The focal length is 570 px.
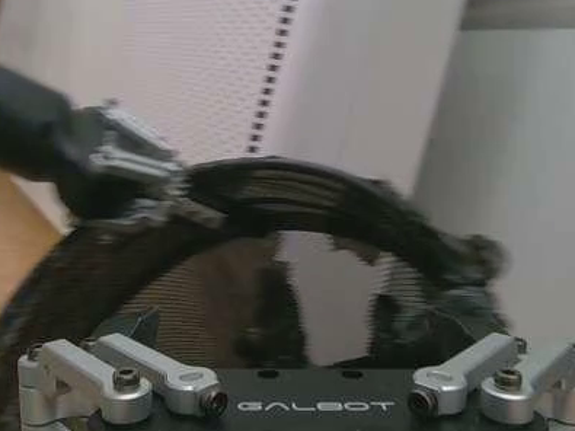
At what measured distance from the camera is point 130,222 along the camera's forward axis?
0.28 metres

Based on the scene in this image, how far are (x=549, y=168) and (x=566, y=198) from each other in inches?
2.29

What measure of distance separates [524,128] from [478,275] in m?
0.81

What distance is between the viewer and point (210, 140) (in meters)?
0.73

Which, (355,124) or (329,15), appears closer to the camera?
(329,15)

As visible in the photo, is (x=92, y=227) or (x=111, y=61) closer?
(x=92, y=227)

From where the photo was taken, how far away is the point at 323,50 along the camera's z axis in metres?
0.67

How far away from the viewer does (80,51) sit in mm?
1308

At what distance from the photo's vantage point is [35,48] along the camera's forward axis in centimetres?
166.7

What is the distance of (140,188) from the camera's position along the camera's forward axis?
298 millimetres

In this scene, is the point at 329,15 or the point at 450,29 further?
the point at 450,29

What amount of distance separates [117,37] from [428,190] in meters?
0.66

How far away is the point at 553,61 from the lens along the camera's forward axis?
93.2 cm

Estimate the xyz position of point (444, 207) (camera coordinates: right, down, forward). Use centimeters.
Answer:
(29.4, -1.5, 107.7)

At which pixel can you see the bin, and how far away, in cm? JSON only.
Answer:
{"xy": [290, 201], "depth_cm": 31.7}

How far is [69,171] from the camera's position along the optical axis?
282mm

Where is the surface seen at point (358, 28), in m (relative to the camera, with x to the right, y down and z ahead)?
(0.087, -0.230, 0.691)
